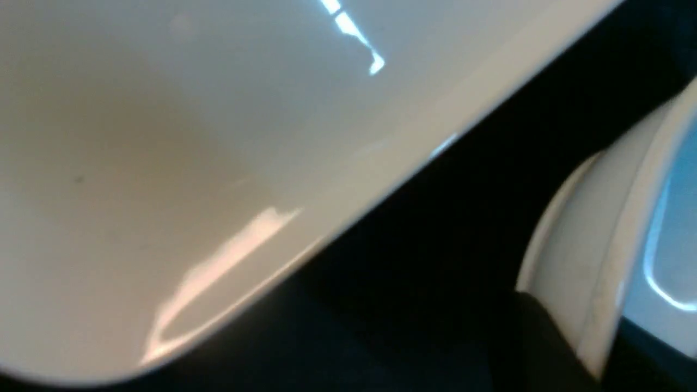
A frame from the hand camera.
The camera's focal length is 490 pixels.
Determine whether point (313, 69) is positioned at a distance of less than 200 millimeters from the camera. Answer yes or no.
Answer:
Yes.
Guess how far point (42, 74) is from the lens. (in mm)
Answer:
~107 millimeters.
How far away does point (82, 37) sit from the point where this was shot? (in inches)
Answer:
~4 inches.
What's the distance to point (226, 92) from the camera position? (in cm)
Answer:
~12 centimeters.
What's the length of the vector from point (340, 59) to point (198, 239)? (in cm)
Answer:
~6 centimeters.
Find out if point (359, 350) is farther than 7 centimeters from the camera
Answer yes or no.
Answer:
Yes.
